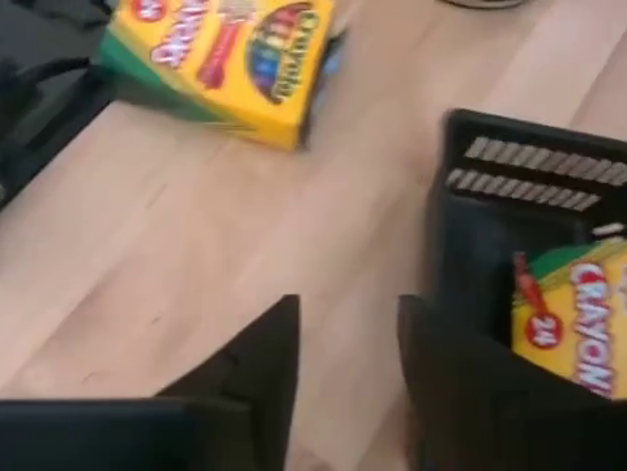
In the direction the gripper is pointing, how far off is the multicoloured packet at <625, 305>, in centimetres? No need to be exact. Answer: roughly 4 centimetres
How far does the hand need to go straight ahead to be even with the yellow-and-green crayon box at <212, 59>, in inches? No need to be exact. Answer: roughly 4 inches
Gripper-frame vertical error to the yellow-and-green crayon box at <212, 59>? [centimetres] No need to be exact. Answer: 6 centimetres up
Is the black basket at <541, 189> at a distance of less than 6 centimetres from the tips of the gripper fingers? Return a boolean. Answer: false
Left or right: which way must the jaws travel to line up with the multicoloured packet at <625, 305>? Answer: right
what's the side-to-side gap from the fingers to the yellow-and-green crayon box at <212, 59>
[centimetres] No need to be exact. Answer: 6 centimetres left
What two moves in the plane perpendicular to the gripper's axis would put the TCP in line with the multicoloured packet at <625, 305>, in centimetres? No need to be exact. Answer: 10 centimetres right and 2 centimetres down
